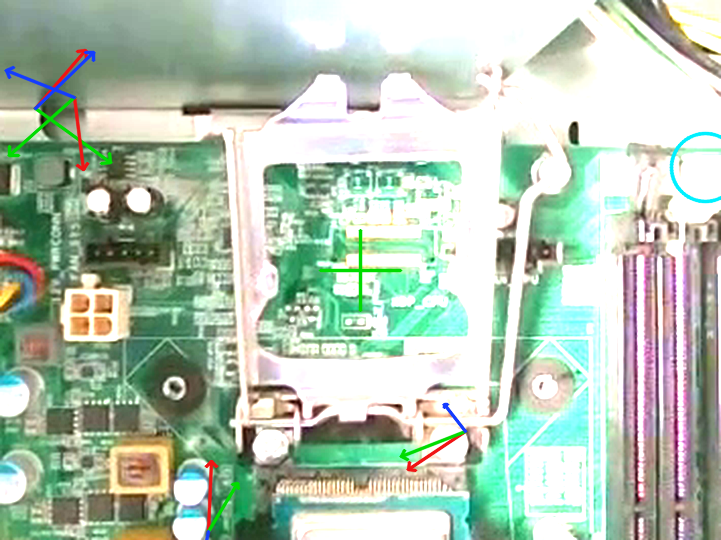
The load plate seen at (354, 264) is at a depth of 16.5 cm.
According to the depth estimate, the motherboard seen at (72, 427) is 15.9 cm from the camera.
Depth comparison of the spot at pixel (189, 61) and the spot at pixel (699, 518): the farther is the spot at pixel (699, 518).
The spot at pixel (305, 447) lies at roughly 16.1 cm from the camera.
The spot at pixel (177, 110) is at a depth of 17.0 cm.
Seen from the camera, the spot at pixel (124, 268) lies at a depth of 16.0 cm.
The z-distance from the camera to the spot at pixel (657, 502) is 16.6 cm.
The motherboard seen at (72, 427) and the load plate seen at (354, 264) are 6.6 cm apart.
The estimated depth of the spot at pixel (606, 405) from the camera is 17.0 cm.
